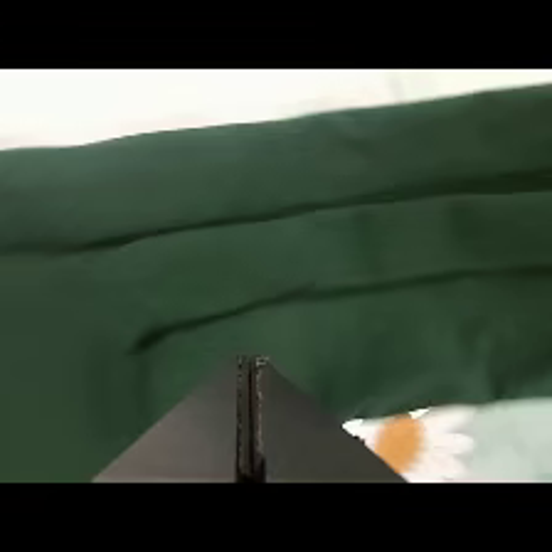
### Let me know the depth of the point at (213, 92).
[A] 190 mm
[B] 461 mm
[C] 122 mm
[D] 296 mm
[D] 296 mm

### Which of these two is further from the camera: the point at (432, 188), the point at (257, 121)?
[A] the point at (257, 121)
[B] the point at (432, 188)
[B] the point at (432, 188)

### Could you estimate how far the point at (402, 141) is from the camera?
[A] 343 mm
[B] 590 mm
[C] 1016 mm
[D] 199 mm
[A] 343 mm

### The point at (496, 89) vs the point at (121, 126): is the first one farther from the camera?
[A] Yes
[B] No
[A] Yes

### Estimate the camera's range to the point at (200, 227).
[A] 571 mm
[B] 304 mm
[B] 304 mm

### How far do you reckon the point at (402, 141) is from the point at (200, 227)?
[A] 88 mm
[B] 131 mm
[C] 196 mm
[B] 131 mm

